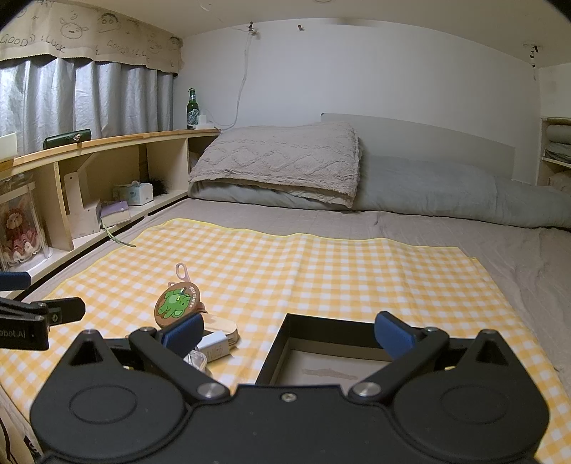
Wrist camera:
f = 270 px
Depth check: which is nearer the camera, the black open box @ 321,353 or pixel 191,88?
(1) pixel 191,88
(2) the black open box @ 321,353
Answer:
2
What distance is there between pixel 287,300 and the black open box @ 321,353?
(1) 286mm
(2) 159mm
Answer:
2
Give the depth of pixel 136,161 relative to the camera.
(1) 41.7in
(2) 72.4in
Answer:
1
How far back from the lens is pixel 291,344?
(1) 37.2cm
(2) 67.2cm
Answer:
1
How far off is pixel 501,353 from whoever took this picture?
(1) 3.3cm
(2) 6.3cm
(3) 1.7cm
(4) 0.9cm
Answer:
2
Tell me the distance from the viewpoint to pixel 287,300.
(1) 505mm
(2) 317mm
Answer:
1
